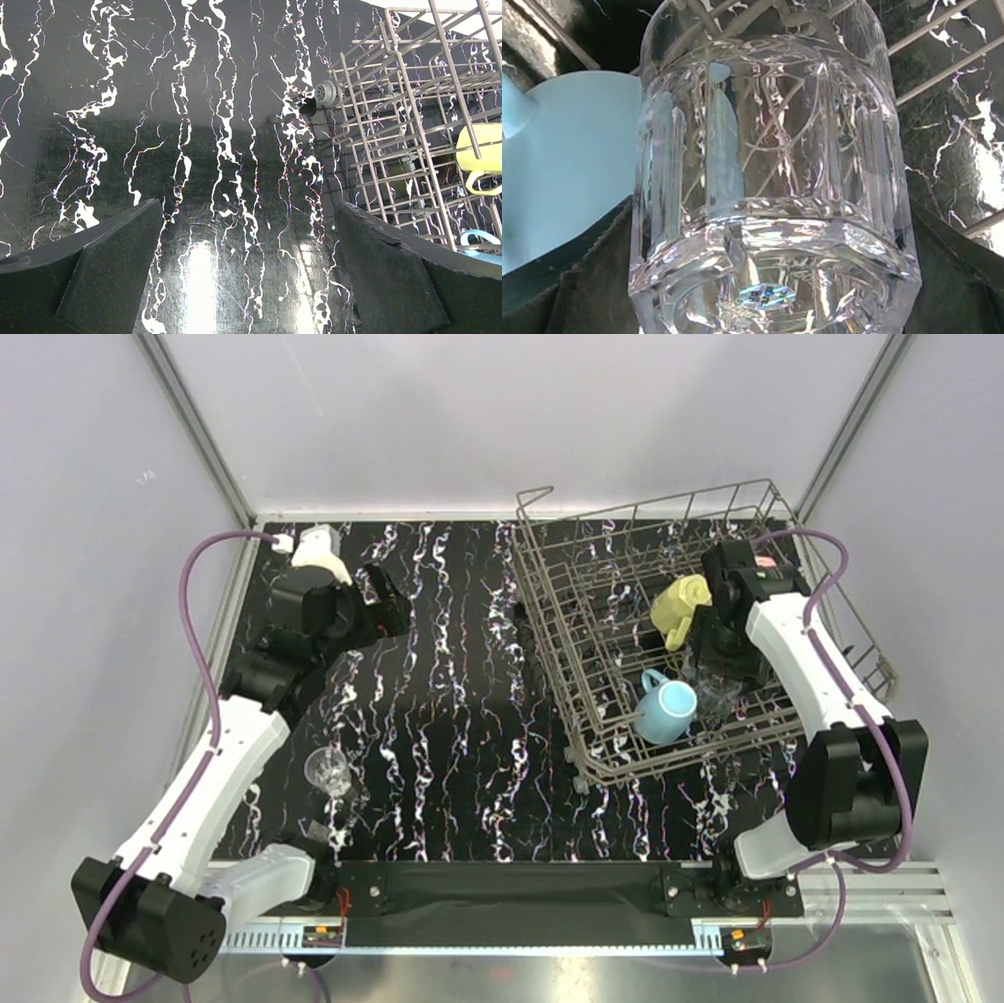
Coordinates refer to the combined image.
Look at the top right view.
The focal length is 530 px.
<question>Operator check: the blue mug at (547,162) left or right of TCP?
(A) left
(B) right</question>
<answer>(A) left</answer>
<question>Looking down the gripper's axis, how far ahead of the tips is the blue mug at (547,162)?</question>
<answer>2.3 cm</answer>
